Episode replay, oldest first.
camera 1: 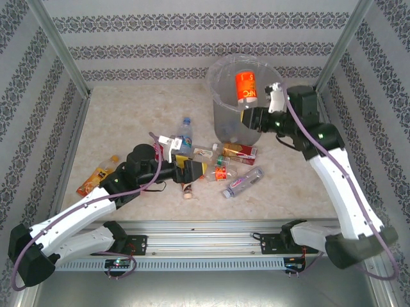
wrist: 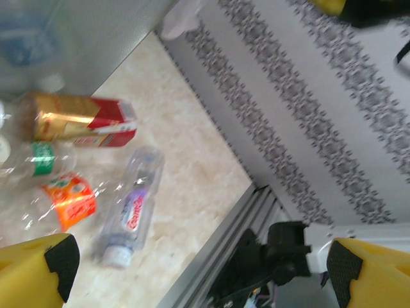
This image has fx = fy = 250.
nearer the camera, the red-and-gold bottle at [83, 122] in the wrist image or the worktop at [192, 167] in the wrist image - The red-and-gold bottle
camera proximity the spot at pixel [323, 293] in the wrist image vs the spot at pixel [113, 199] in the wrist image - The spot at pixel [113, 199] in the wrist image
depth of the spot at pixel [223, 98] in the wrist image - 74 centimetres
